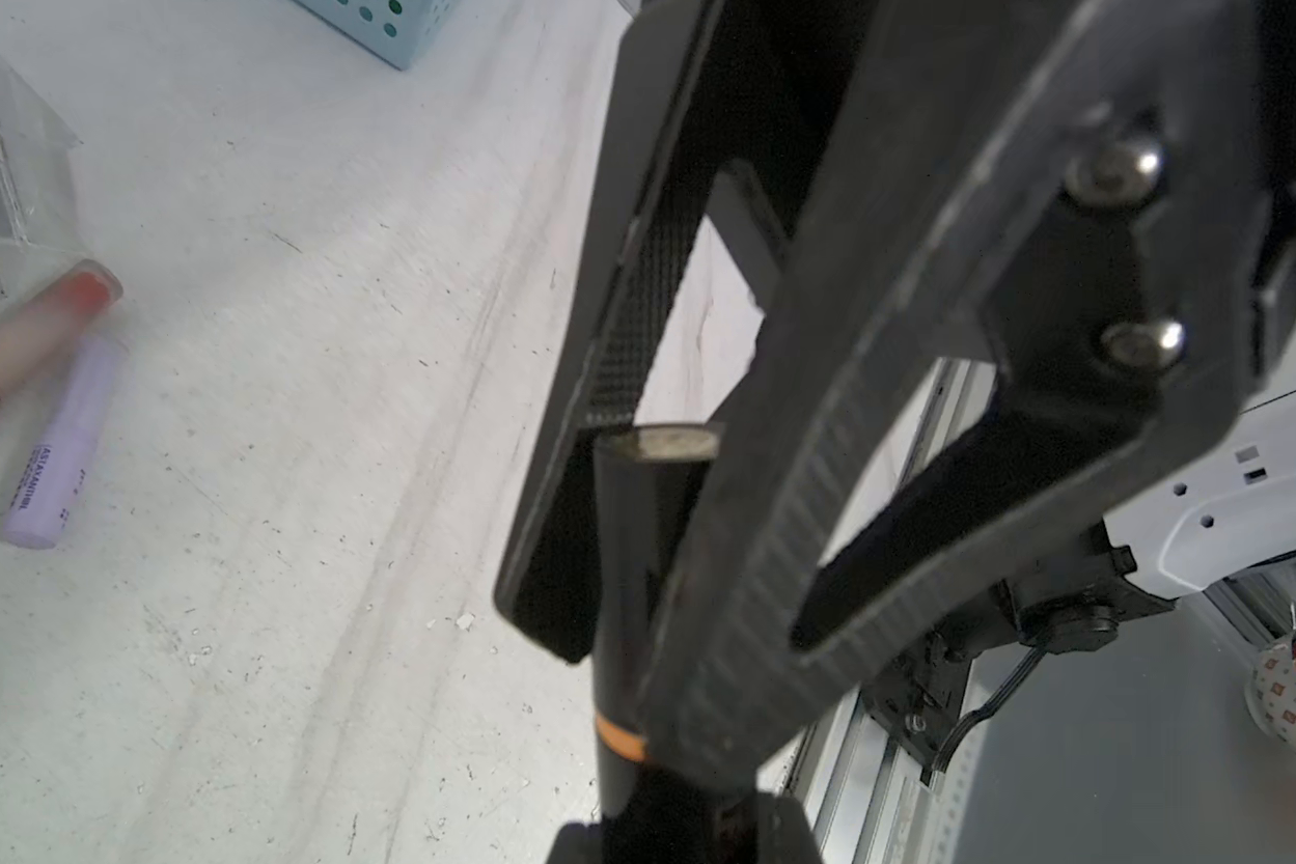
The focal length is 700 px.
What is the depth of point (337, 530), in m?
0.31
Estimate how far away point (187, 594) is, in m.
0.27
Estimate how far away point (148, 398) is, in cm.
28.9
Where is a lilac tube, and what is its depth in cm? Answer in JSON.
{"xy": [57, 463], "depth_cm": 26.2}
